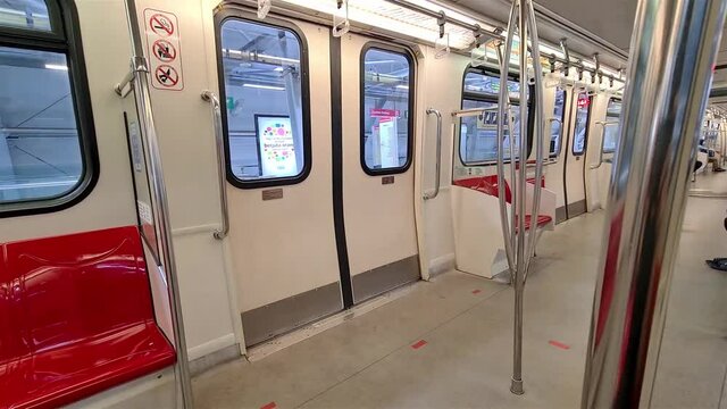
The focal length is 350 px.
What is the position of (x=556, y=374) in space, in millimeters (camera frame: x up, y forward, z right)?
(-991, 2029, 1123)

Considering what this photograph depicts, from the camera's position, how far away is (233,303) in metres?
2.24

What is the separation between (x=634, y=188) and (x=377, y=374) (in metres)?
2.09

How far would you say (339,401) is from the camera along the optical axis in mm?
1876

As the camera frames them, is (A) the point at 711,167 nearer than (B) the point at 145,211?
No

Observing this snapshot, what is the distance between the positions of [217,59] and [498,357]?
254cm

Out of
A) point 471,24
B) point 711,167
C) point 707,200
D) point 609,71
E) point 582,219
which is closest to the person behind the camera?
point 471,24

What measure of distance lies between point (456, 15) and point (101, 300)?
2.87 metres

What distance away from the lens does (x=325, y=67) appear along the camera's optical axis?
2.60m

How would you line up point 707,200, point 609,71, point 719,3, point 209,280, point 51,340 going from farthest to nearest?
point 707,200 > point 609,71 > point 209,280 > point 51,340 > point 719,3

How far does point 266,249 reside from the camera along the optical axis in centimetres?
250

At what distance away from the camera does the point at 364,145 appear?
117 inches

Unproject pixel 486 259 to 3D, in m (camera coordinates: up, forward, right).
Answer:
(-0.55, 3.50, 1.24)

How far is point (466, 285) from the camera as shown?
10.9 ft

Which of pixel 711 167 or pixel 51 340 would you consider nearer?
pixel 51 340

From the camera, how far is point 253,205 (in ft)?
7.88

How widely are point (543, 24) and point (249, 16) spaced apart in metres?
1.98

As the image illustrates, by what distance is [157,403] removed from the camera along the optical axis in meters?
1.53

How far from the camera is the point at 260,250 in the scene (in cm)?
247

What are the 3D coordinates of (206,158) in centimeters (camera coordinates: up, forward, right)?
(27, 204, -92)

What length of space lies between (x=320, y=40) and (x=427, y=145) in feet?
4.52

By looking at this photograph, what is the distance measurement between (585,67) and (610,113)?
3.12 m
